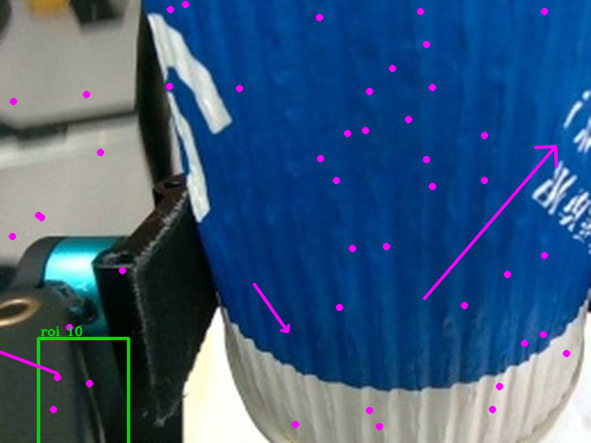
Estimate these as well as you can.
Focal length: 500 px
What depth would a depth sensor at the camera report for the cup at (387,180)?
approx. 2.2 inches
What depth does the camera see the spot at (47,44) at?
approx. 75.6 inches
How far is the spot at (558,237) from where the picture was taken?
approx. 2.5 inches
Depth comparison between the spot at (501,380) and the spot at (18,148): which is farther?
the spot at (18,148)
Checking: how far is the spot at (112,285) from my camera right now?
approx. 3.0 inches
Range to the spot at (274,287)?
approx. 2.8 inches
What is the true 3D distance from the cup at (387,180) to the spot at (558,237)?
approx. 1.0 inches
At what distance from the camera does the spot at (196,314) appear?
approx. 3.6 inches
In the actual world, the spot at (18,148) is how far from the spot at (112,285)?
approx. 63.5 inches
